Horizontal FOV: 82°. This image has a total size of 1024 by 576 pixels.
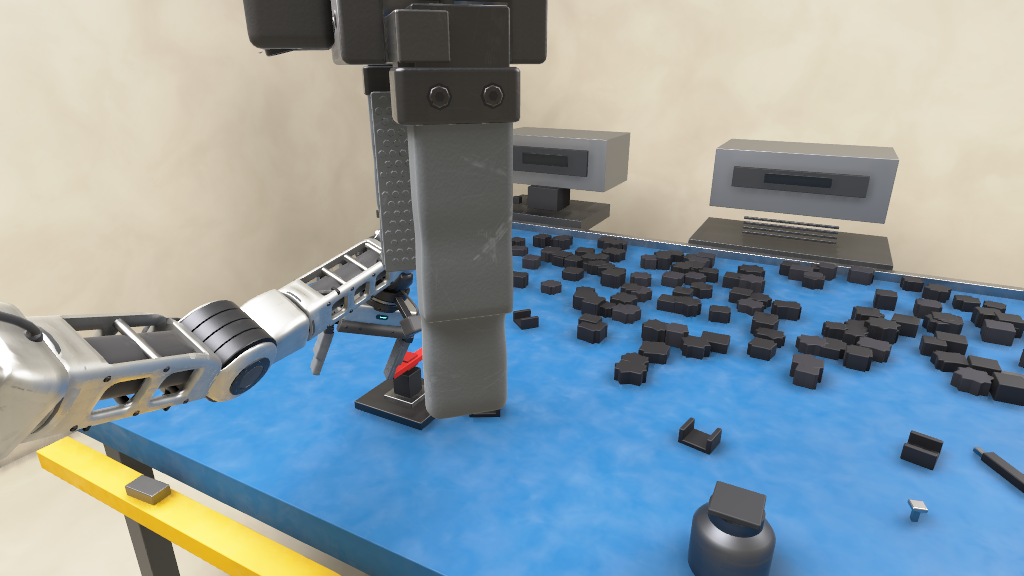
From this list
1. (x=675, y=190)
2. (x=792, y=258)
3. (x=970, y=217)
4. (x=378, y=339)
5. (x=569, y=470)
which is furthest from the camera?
(x=675, y=190)

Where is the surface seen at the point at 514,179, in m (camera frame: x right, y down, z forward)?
(0.009, -0.408, 2.219)

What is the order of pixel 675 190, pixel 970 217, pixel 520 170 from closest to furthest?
pixel 520 170, pixel 970 217, pixel 675 190

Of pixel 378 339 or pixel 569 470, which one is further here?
pixel 378 339

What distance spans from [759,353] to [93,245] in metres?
2.269

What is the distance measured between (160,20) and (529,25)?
8.744ft

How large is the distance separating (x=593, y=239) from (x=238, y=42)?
5.866 feet

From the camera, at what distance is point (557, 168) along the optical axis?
2.109 m

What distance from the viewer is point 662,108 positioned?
9.595 feet

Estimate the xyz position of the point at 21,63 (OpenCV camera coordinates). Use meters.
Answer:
(-1.563, -0.716, 1.881)

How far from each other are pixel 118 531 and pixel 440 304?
2.101 metres

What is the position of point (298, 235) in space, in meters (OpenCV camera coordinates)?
(-1.087, -0.267, 3.005)

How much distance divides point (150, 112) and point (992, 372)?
2.682 meters

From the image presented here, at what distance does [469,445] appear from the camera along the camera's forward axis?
91.3 cm

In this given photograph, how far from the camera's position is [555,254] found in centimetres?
171.4

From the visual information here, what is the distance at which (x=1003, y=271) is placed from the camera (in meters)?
2.481

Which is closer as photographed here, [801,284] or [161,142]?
[801,284]

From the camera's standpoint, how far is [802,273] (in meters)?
1.593

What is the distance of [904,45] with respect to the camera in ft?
7.876

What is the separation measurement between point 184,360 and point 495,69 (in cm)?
48.9

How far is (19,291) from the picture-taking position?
6.498 ft

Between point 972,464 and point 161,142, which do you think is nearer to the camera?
point 972,464

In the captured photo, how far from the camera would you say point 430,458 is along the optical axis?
2.898 ft
